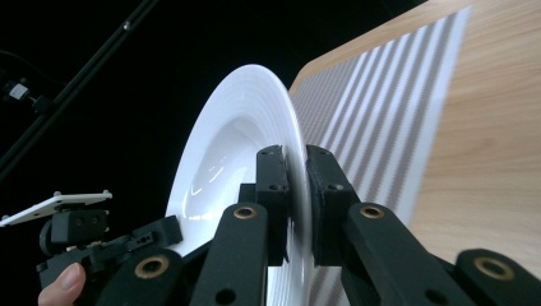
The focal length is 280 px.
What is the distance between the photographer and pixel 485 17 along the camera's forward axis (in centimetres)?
27.7

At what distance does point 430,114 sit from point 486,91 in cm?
4.5

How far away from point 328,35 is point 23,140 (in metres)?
1.25

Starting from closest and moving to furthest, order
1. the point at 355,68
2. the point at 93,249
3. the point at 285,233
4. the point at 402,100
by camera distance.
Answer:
the point at 285,233
the point at 93,249
the point at 402,100
the point at 355,68

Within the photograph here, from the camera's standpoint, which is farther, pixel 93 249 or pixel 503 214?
pixel 93 249

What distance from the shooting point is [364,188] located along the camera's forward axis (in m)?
0.27

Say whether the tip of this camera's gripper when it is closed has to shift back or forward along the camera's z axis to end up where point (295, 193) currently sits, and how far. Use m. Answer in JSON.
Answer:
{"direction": "back", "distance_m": 0.022}

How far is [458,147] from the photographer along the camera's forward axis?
0.719 ft

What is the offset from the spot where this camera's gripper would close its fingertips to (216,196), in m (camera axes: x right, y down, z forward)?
(-0.051, 0.029, 0.108)

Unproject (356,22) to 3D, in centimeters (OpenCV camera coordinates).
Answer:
(39.1, -59.0, 124.7)

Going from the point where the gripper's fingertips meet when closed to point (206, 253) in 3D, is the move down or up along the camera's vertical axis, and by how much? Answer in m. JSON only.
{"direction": "down", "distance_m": 0.017}

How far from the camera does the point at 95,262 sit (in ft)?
0.70

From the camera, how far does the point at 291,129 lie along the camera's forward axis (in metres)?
0.11

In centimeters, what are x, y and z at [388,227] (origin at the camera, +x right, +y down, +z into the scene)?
(2.8, 1.7, 6.4)

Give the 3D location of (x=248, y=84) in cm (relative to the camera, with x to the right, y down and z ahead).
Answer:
(-1.4, -4.3, 17.5)

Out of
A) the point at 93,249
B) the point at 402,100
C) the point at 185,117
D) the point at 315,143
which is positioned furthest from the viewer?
the point at 185,117

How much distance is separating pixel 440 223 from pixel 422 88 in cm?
15.2

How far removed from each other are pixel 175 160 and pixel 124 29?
1.629ft

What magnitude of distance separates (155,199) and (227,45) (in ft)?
2.27

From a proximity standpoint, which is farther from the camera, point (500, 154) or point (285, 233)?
point (500, 154)

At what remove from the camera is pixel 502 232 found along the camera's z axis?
16.6 centimetres

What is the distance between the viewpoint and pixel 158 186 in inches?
43.76

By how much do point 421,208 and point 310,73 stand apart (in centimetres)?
38.8

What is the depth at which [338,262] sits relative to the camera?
7.8 centimetres

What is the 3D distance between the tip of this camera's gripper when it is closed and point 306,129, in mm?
320

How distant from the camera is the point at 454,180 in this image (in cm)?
20.7
